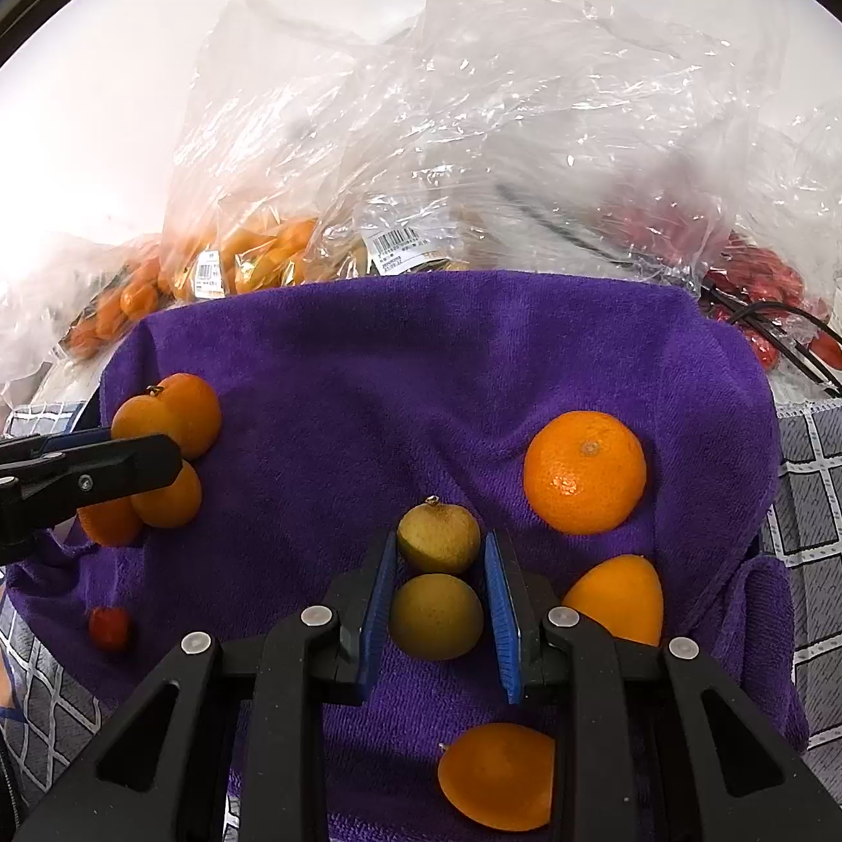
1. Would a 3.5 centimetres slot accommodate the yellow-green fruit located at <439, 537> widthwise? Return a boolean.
true
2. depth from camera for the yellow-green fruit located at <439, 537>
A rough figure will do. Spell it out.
eleven centimetres
